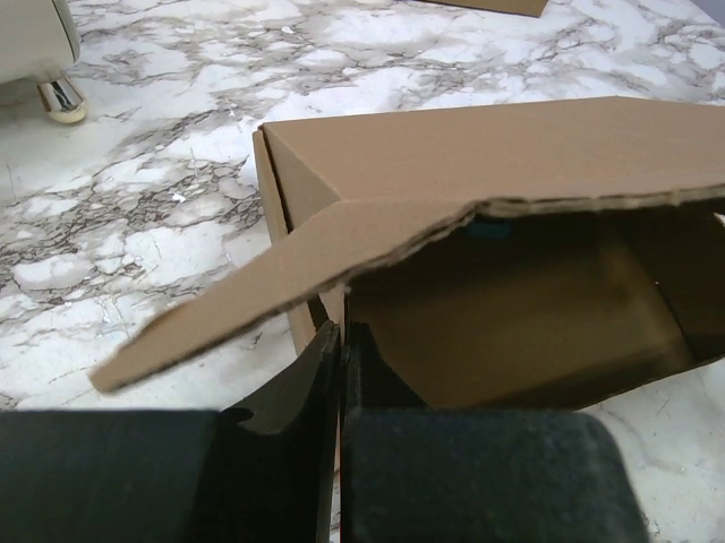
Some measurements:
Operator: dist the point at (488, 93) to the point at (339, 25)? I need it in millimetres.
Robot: 152 millimetres
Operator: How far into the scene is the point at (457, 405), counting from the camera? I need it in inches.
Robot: 9.8 inches
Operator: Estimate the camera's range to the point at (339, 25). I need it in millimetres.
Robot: 409 millimetres
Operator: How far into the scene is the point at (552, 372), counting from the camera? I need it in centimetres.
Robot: 26.6 centimetres
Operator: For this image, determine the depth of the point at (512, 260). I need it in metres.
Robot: 0.302 metres
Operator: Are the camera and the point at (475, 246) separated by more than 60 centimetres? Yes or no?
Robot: No
